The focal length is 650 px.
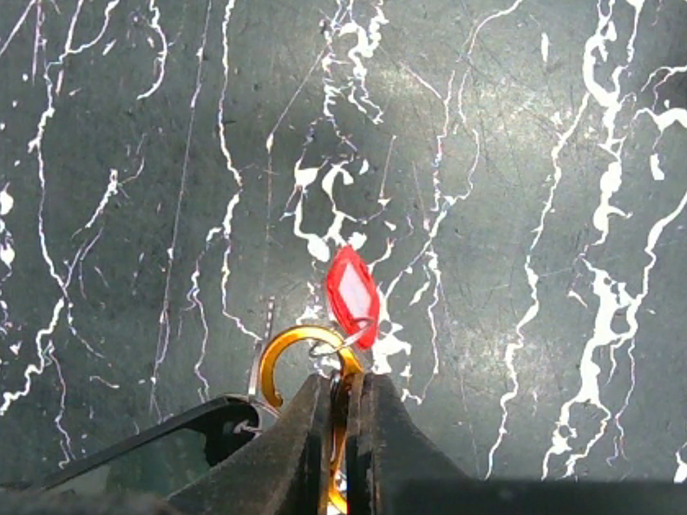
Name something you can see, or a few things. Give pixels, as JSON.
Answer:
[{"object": "red-headed key", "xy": [350, 295]}]

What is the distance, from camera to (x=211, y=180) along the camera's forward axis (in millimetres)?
272

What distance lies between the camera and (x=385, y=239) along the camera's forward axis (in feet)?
0.90

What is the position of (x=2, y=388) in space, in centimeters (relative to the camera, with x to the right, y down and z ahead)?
(-15.3, 5.9, 29.3)

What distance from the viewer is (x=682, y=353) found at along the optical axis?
0.928 feet

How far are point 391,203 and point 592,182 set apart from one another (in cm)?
8.5

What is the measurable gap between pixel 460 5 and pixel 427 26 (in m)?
0.01

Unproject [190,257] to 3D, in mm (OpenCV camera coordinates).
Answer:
(-65, 0, 279)

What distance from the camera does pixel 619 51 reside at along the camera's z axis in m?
0.26

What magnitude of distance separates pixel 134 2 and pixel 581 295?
0.22 meters

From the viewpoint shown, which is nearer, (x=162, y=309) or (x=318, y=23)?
(x=318, y=23)

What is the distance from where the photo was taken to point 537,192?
269mm

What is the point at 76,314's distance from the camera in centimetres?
28.5

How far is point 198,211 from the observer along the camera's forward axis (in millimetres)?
274

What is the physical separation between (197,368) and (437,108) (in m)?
0.15

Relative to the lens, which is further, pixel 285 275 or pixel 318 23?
pixel 285 275

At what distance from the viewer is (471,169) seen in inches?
10.56
